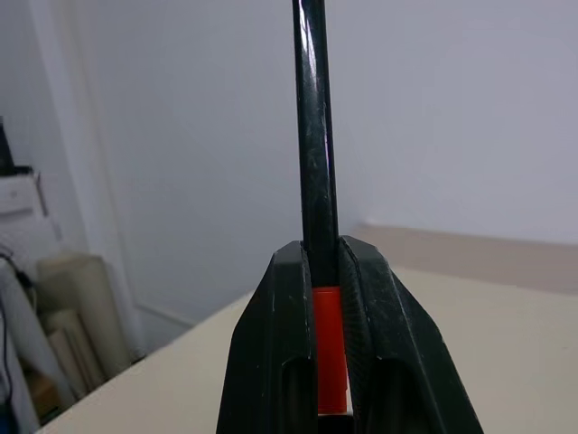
The camera sees the red marker seen at column 330, row 344 at a depth of 85 mm.
Between pixel column 414, row 324 and pixel column 304, row 143, the nearer to the camera turns out to be pixel column 414, row 324.
The camera's distance to pixel column 326, row 262 comes out to 91 mm.
